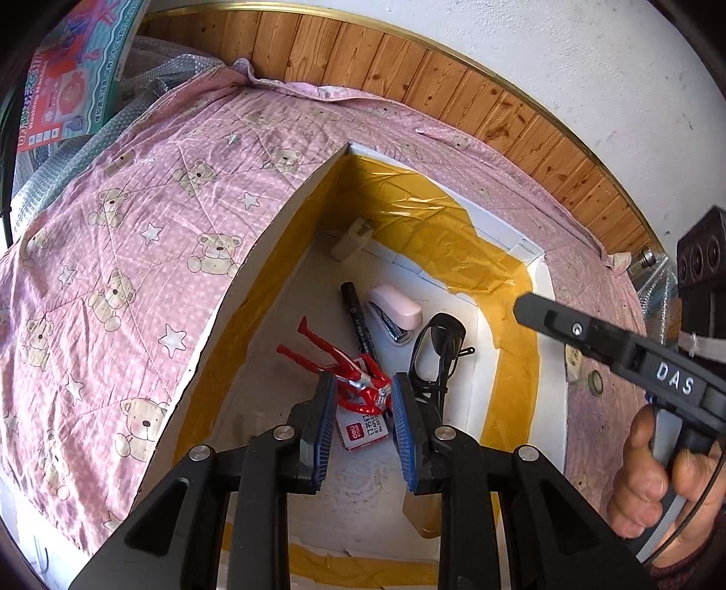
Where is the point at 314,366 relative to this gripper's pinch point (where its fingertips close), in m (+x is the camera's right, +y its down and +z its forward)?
(-0.040, 0.014, 0.095)

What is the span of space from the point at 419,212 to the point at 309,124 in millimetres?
305

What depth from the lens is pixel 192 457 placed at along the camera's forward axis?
6.2cm

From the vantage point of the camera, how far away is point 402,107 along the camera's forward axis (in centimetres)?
48.4

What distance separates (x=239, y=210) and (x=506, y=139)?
0.596 metres

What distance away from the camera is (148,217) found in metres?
0.241

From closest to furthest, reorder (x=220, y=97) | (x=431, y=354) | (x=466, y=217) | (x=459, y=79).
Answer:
(x=466, y=217) < (x=431, y=354) < (x=220, y=97) < (x=459, y=79)

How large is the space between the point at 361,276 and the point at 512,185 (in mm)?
531

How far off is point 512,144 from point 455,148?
0.146 metres

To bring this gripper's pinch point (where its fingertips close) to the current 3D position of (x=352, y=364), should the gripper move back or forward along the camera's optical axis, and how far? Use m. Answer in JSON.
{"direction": "forward", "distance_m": 0.093}

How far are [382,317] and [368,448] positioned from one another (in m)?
0.125

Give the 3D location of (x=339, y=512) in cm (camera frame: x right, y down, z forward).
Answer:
(-1.9, 16.6, 18.1)

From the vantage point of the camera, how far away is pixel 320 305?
0.266 meters

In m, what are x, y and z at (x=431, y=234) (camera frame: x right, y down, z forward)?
(0.070, -0.075, 0.273)

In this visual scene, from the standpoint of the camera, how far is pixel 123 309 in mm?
194

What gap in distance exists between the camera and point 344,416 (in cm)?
20.9

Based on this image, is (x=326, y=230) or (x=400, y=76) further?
(x=400, y=76)

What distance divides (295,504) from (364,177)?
0.286 meters

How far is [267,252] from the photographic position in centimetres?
16.1

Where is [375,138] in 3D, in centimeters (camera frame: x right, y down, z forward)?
(2.4, -30.9, 44.4)

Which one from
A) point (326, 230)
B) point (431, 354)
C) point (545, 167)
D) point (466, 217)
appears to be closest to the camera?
point (466, 217)

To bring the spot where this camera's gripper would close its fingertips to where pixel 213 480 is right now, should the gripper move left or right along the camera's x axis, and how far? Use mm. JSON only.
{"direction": "left", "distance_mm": 41}

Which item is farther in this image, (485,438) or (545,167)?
(545,167)

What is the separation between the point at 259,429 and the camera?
0.196 m

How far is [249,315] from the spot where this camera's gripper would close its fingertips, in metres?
0.093

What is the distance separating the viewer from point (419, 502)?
172 millimetres

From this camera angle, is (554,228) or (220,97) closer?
(220,97)
